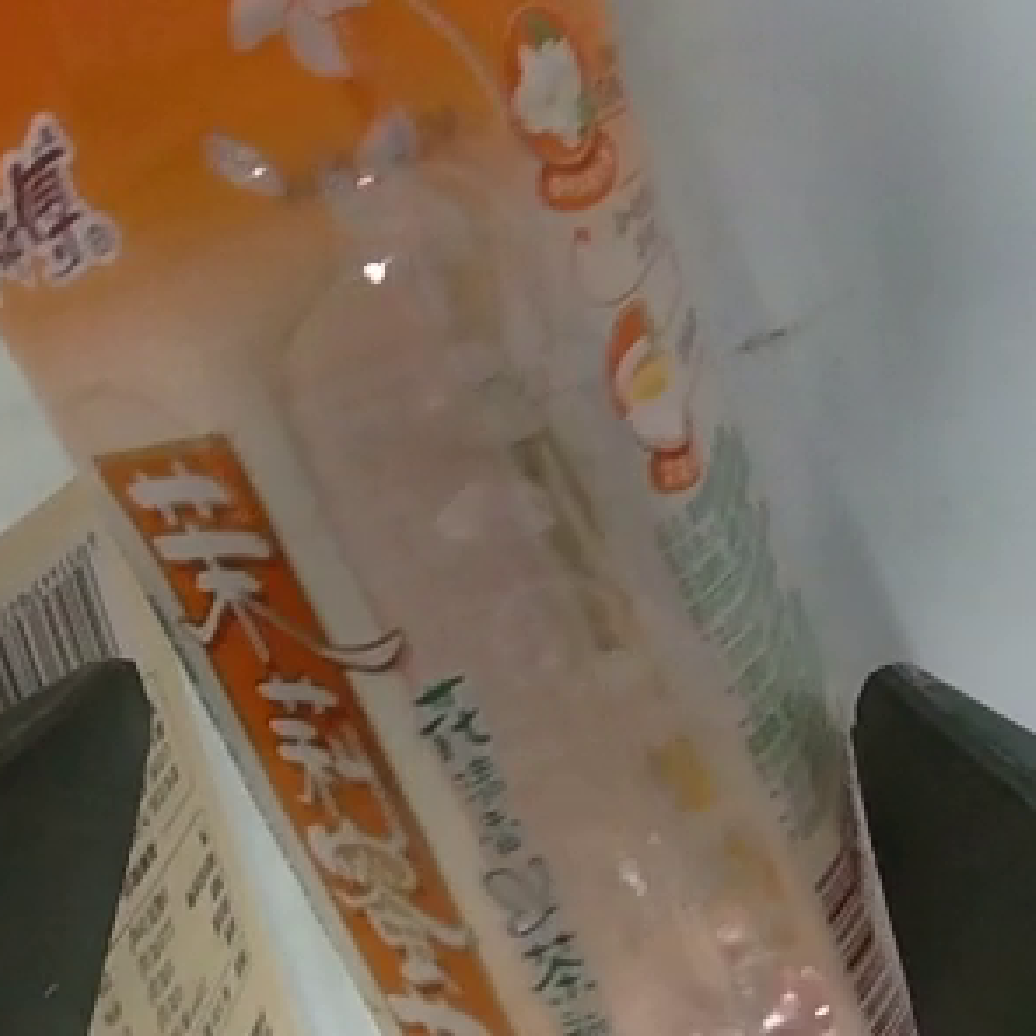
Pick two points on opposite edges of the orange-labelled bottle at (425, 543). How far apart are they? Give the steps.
True size ≈ 5.3 cm
Edge pixels: (170, 629), (721, 444)
Size in pixels = √((721 - 170)² + (629 - 444)²) = 581 px
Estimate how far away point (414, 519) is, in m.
0.112
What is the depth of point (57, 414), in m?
0.117
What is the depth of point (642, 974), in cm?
12.5
